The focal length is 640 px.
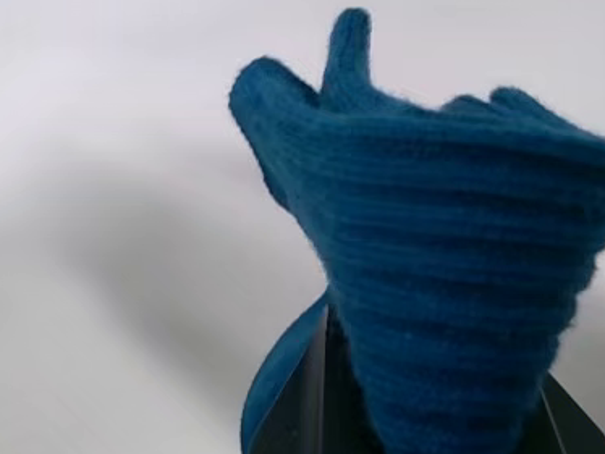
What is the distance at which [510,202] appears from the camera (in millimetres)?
54

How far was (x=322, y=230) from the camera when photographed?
0.061 metres

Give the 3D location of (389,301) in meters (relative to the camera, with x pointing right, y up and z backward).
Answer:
(0.008, -0.007, -0.057)

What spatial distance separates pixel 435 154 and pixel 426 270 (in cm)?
1.0

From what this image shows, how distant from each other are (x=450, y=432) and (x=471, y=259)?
1.6 centimetres

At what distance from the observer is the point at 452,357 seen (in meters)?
0.056

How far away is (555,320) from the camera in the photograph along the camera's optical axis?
0.191 ft

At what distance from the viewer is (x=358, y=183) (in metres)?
0.057

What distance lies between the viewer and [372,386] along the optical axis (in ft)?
0.199

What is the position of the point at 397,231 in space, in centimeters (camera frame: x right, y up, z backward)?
(0.8, 0.0, -5.6)

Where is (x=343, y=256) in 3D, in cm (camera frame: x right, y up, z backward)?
(0.4, -0.3, -5.9)

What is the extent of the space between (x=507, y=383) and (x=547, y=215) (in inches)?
0.64

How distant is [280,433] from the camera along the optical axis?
6.5 centimetres

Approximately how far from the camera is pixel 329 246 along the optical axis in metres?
0.061

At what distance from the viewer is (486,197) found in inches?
2.12
